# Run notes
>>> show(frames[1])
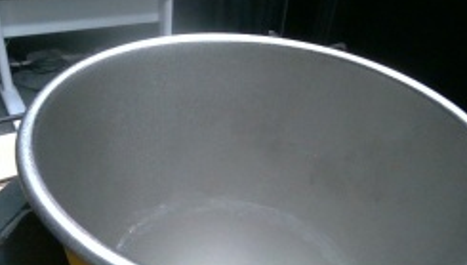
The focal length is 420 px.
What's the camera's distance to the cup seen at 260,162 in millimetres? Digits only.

116

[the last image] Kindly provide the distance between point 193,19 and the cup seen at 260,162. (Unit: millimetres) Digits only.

2345

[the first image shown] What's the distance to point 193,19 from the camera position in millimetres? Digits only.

2359

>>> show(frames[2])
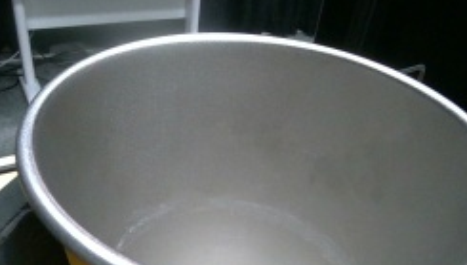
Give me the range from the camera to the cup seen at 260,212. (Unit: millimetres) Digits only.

127

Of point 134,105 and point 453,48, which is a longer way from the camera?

point 453,48

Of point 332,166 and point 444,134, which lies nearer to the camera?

point 444,134

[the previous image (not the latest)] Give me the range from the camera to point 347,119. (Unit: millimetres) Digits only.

98

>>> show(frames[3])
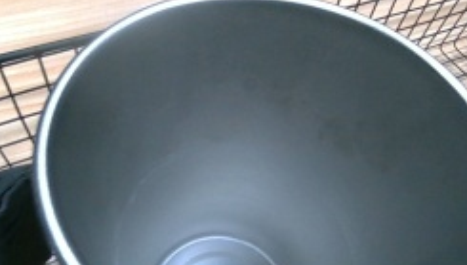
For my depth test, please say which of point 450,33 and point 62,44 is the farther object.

point 450,33

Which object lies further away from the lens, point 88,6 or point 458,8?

point 458,8

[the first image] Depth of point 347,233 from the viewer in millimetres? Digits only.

104

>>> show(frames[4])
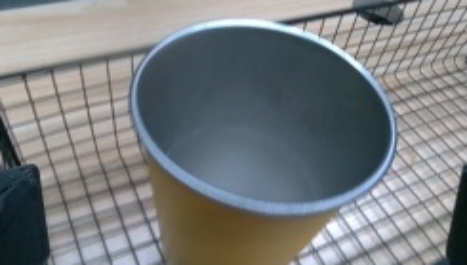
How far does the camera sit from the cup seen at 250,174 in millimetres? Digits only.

194

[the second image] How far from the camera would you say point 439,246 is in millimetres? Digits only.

76

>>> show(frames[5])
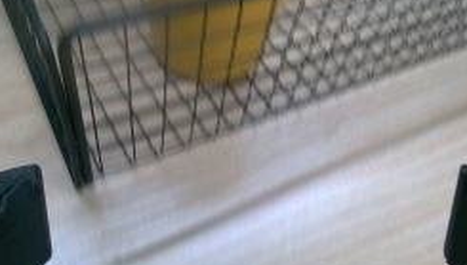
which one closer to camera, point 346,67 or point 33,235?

point 33,235

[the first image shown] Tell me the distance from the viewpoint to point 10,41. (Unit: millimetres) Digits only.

1881

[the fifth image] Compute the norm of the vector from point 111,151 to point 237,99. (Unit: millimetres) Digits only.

68

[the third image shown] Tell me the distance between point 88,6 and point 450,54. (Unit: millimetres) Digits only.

237

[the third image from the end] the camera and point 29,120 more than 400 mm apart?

No

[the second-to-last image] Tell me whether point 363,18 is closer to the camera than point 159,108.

No

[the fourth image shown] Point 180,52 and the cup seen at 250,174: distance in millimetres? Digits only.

69

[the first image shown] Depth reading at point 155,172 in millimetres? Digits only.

106

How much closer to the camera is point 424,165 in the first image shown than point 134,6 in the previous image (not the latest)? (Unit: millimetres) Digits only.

272

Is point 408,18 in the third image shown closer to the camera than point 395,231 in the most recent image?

No

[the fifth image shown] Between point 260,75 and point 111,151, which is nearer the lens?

point 111,151

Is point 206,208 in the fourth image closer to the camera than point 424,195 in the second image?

No

